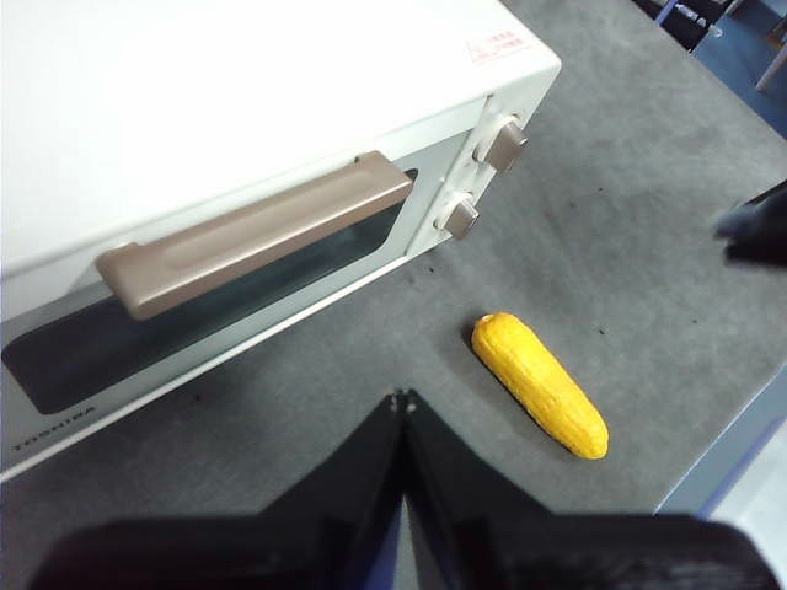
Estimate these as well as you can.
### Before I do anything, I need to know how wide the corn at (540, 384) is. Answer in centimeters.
4.5

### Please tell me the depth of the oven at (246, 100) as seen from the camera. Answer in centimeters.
24.8

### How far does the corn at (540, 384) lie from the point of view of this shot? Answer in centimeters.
42.9

